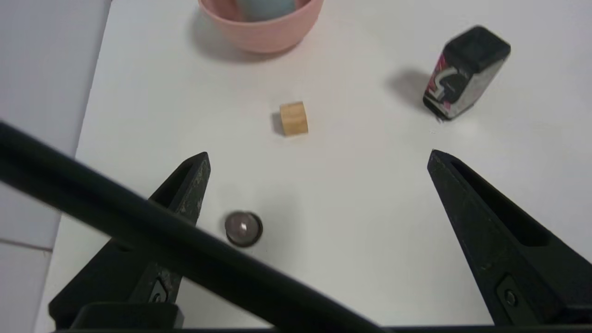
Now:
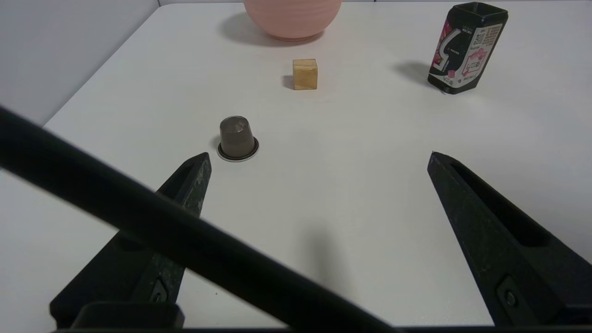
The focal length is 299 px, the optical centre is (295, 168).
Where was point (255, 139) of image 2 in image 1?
[257, 219]
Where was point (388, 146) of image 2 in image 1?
[383, 210]
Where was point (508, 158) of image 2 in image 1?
hidden
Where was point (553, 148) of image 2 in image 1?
[541, 191]
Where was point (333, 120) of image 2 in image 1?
[328, 179]
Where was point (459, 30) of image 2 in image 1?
[456, 70]
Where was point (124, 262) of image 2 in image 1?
on the gripper
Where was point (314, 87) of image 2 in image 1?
[305, 131]
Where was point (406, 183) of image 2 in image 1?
[400, 257]
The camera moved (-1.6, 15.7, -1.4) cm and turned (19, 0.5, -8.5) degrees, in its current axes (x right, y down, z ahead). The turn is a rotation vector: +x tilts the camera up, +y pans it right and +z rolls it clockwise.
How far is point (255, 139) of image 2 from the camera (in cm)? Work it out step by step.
In image 1: (257, 219)
Lens distortion: small
Corrected for the turn = (257, 219) rotated by (-19, -0.5, 8.5) degrees = (234, 324)
Parallax in y = 324 − 139 = 185 px
Pixels from centre = 324 − 168 = 156 px
Depth = (focal length × move down − pixels from centre × move ahead) ÷ parallax = (299 × 15.7 − 156 × (-1.4)) ÷ 185 = (4694.3 − (-218.4)) ÷ 185 = 4912.7 ÷ 185 = 26.6 cm
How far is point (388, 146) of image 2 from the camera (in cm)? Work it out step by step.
In image 1: (383, 210)
Lens distortion: small
Corrected for the turn = (383, 210) rotated by (-19, -0.5, 8.5) degrees = (375, 334)
Parallax in y = 334 − 146 = 188 px
Pixels from centre = 334 − 168 = 166 px
Depth = (focal length × move down − pixels from centre × move ahead) ÷ parallax = (299 × 15.7 − 166 × (-1.4)) ÷ 188 = (4694.3 − (-232.4)) ÷ 188 = 4926.7 ÷ 188 = 26.2 cm
